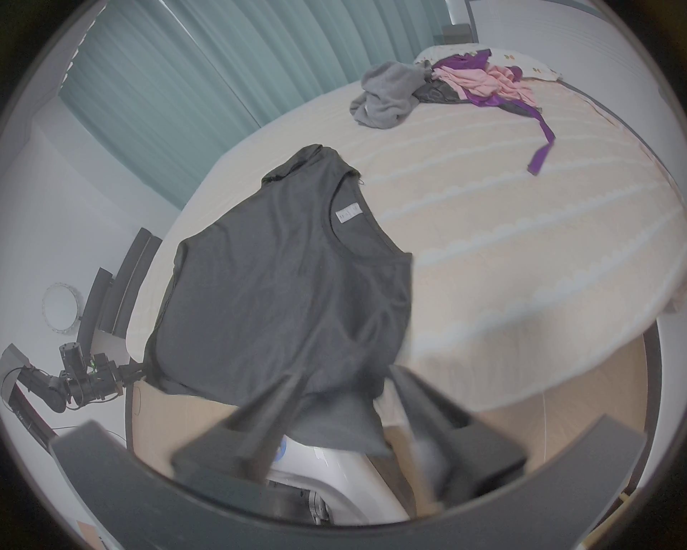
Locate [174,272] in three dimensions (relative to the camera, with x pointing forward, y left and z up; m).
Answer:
(0.418, 0.489, 0.008)

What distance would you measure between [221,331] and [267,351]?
0.360ft

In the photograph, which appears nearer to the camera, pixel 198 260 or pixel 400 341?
pixel 400 341

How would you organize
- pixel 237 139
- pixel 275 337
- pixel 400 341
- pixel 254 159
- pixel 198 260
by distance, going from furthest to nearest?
pixel 237 139
pixel 254 159
pixel 198 260
pixel 275 337
pixel 400 341

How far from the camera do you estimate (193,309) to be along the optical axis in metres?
0.30

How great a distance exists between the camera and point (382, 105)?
0.29 meters

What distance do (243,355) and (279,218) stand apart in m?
0.22

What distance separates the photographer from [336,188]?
268 millimetres

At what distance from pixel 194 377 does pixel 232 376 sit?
11.1 centimetres

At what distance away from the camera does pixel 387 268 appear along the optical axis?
18.4cm

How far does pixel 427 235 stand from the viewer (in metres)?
0.19

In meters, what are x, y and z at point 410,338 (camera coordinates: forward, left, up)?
(0.149, -0.058, -0.055)

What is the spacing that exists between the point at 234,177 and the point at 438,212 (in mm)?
714

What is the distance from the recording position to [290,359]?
177mm

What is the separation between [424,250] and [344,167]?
0.648 feet

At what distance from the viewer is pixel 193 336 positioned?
26.5 centimetres

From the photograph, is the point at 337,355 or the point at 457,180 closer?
the point at 337,355

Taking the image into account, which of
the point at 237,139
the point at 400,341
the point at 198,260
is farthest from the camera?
the point at 237,139

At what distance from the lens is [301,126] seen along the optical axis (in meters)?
0.57

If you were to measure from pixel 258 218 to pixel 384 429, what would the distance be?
37.2 centimetres

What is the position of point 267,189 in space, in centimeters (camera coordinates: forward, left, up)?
(37.2, 16.9, 18.8)

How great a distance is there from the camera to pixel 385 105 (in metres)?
0.29
